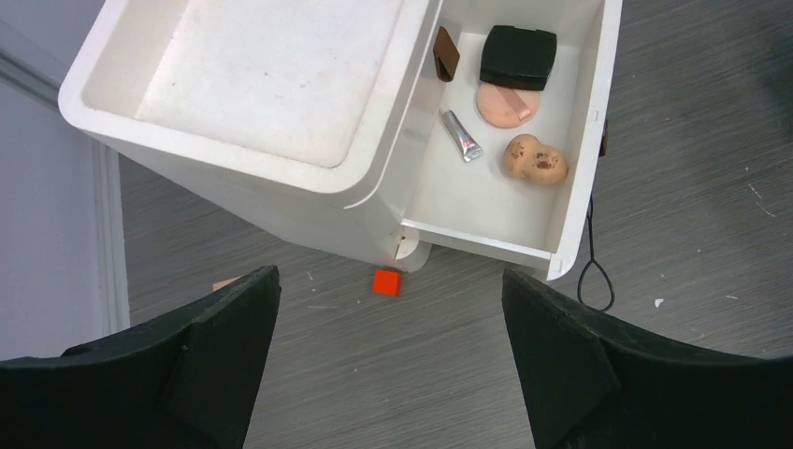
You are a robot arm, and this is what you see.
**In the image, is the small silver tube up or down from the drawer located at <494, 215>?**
up

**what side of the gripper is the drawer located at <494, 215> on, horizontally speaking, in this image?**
right

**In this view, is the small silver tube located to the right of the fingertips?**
yep

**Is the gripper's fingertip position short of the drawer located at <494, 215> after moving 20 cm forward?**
nope

